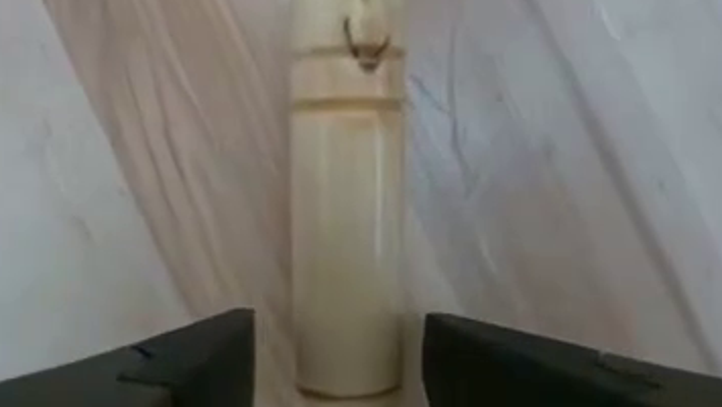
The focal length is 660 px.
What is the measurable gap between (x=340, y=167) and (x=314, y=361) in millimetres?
30

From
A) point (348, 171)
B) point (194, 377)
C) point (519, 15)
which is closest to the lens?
point (194, 377)

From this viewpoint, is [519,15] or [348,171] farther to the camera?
[519,15]

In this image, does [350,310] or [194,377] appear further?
[350,310]

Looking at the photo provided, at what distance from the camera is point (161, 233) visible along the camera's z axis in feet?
0.372

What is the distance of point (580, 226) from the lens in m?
0.117

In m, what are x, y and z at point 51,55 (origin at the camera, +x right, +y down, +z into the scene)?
(-0.056, -0.027, 0.114)

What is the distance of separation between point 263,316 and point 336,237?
0.080 ft

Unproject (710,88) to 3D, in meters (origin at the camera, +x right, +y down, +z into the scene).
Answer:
(0.058, -0.019, 0.120)

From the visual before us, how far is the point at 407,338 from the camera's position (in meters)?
0.114

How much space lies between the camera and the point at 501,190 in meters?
0.117

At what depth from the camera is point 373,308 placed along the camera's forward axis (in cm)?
10.1

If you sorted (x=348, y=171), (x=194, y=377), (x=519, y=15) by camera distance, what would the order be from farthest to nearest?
(x=519, y=15) > (x=348, y=171) > (x=194, y=377)

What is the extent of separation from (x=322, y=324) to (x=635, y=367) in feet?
0.146

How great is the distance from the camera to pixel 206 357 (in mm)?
73

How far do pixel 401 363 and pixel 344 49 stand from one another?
49 mm

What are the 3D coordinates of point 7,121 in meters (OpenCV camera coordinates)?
(-0.064, -0.015, 0.113)

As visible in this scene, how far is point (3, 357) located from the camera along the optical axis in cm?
11.0

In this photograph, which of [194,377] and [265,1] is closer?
[194,377]

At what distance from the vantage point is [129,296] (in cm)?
11.2

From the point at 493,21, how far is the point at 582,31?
0.015 meters

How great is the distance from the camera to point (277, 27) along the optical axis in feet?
0.382

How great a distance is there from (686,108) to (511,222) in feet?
0.115
